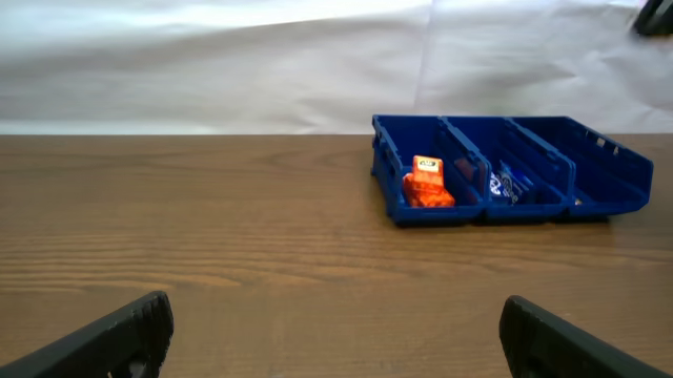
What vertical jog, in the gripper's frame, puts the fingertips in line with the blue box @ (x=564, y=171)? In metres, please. 0.077 metres down
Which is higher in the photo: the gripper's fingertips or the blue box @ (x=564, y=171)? the blue box @ (x=564, y=171)
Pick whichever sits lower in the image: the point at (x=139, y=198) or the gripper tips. the gripper tips
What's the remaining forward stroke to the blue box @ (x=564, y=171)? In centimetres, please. 29.4 centimetres
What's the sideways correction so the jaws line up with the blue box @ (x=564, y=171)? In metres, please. 0.245 metres right
